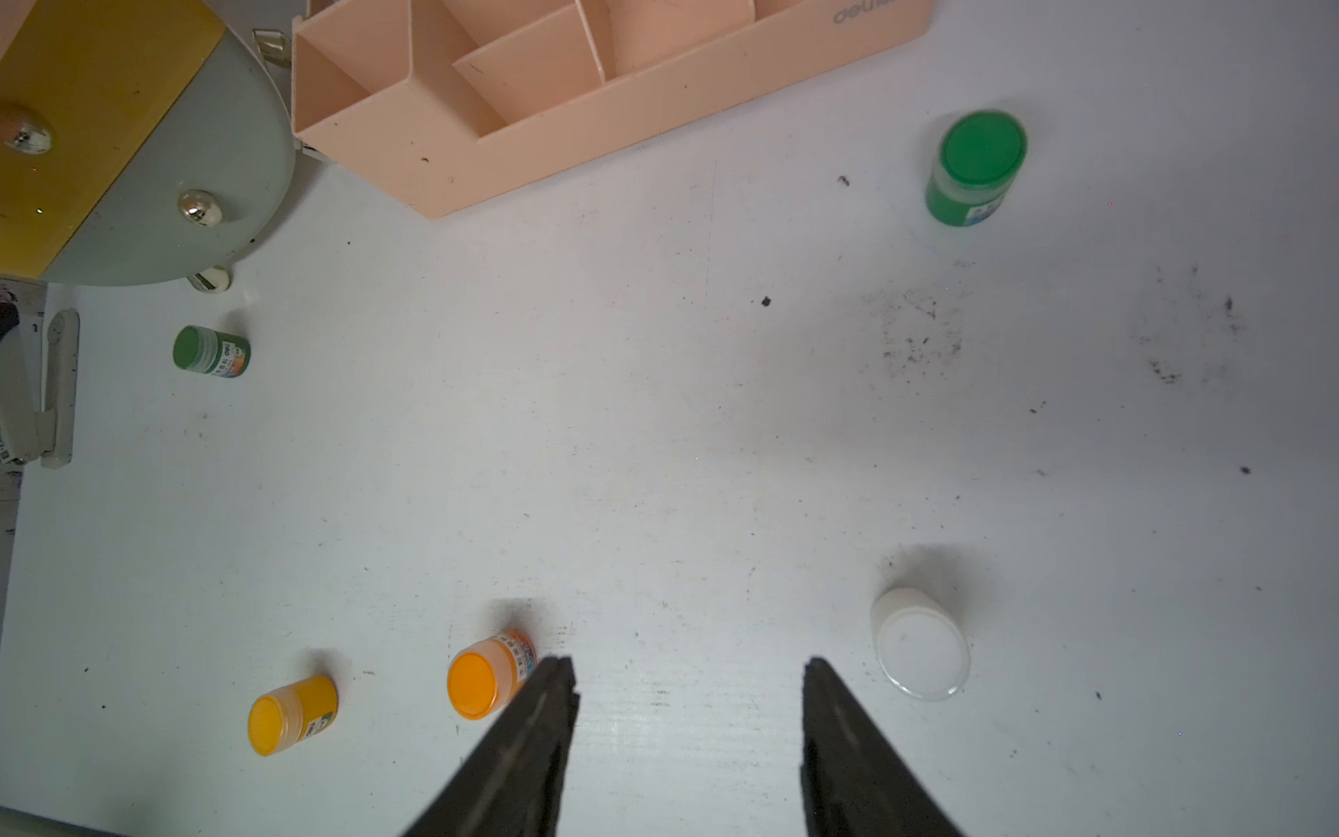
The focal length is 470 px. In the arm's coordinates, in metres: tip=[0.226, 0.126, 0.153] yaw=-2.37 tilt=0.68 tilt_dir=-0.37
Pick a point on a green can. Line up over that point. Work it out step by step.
Green can: at (983, 149)
Where the gripper would land: (771, 569)
Gap right in the picture: about 0.096 m
Gap up in the picture: about 0.169 m
Picture right, in the arm's axes = (cos(yaw), sin(yaw)) = (cos(-2.37), sin(-2.37)) = (-0.717, -0.697)
Picture up, in the arm's axes = (-sin(yaw), cos(yaw)) = (0.697, -0.717)
Move = gap right * picture right + gap up * picture up = 0.096 * (-0.717, -0.697) + 0.169 * (0.697, -0.717) = (0.049, -0.188) m
Goal = tip + move = (0.226, 0.126) + (0.049, -0.188) = (0.275, -0.062) m
Length of the move = sqrt(0.049^2 + (-0.188)^2) = 0.194 m
Lined up already (within 0.02 m)? 0.194 >= 0.02, so no
